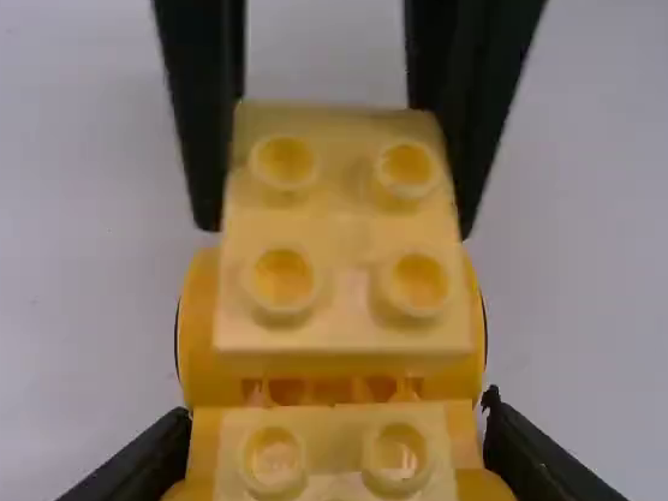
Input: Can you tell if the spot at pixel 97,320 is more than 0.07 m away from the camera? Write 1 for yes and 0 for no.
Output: 1
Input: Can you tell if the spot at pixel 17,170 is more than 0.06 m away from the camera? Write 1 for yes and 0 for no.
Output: 1
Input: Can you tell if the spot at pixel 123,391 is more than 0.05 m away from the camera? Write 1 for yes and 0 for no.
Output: 1
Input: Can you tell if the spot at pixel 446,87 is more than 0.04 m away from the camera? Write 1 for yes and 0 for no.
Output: 1
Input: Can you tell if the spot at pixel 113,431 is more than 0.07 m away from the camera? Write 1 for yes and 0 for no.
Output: 1
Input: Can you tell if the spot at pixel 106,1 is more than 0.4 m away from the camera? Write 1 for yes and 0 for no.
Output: 0
